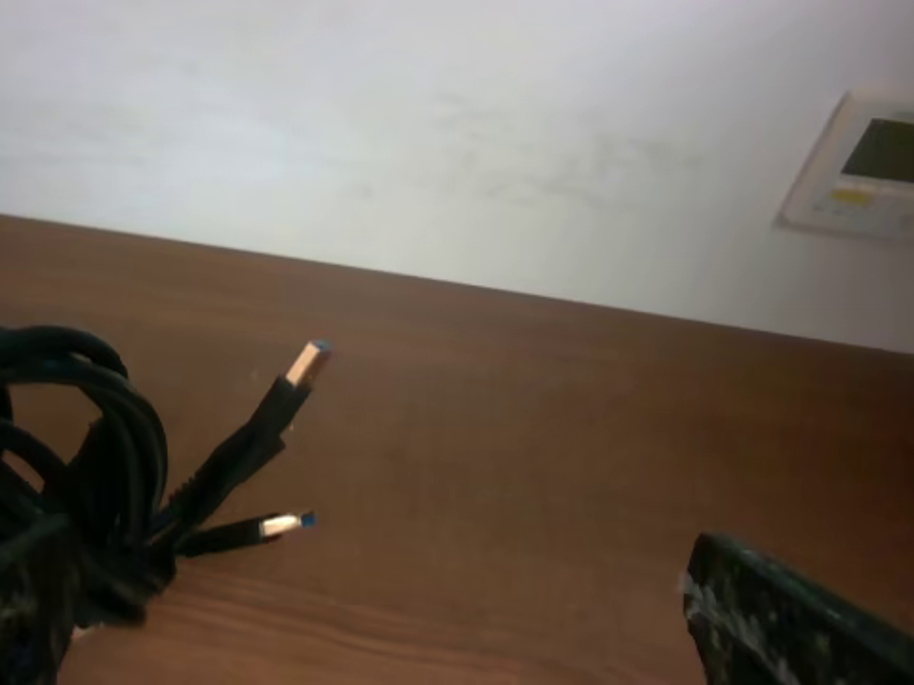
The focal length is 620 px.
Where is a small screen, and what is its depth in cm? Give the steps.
Pixel: (888, 162)
Edges: (899, 182), (907, 120)
Apparent size = √((907 − 899)² + (182 − 120)²) = 63 px
Physical size ≈ 5.6 cm
Depth = focal length × physical size ÷ apparent size = 620 × 5.6 ÷ 63 = 55.1 cm
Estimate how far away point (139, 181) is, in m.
0.672
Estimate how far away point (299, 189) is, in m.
0.654
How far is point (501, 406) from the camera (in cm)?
56.5
